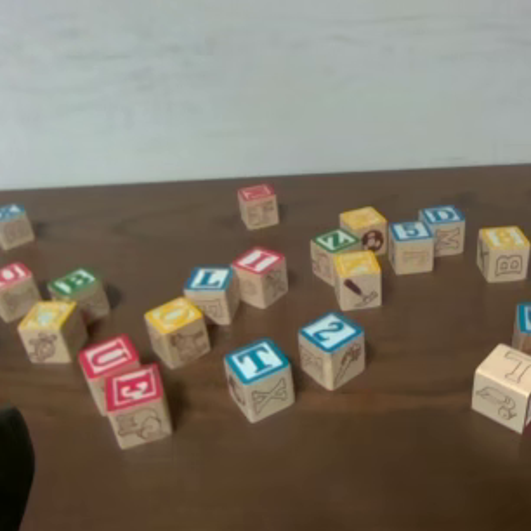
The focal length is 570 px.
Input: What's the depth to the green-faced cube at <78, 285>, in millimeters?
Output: About 407 millimeters.
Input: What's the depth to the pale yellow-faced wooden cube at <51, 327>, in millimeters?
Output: About 366 millimeters.
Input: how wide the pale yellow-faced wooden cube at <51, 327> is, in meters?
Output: About 0.041 meters.
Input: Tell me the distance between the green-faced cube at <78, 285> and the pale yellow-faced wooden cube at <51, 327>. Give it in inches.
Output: About 1.9 inches.
